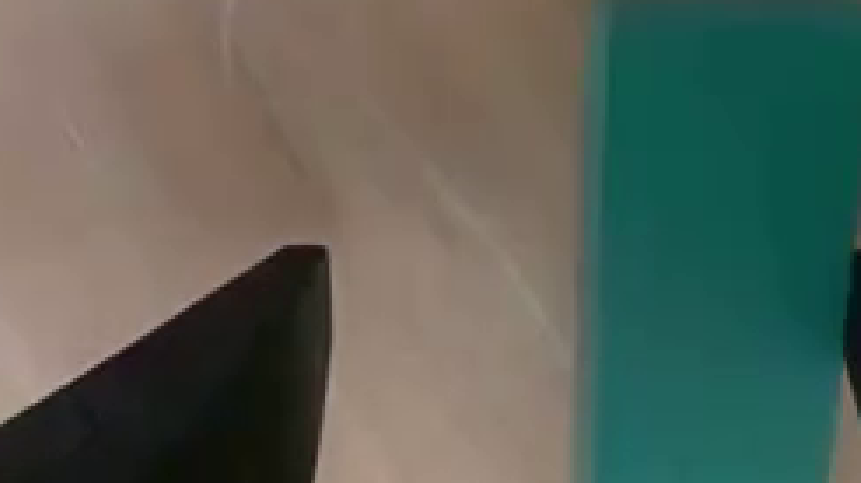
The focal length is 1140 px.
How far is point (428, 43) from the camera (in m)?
0.11
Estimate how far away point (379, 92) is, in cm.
11.2
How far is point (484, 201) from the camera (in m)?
0.12
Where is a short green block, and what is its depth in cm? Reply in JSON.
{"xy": [733, 68], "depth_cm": 10.2}
